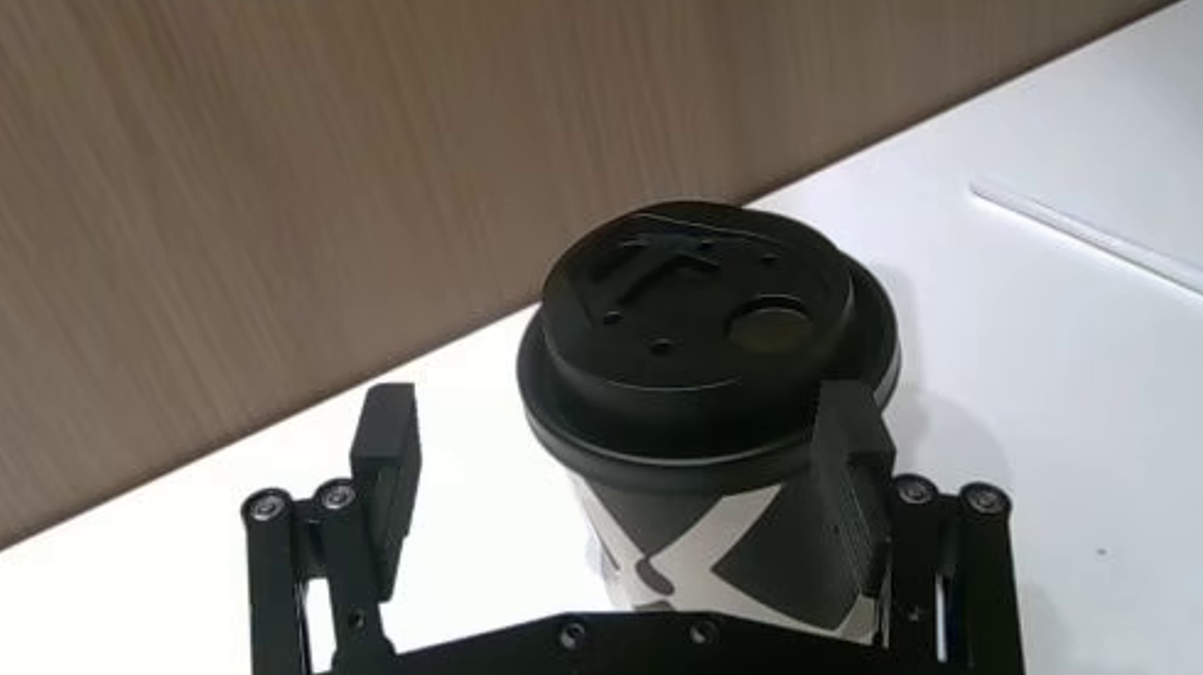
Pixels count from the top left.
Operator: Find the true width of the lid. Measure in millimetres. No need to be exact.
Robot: About 86 mm.
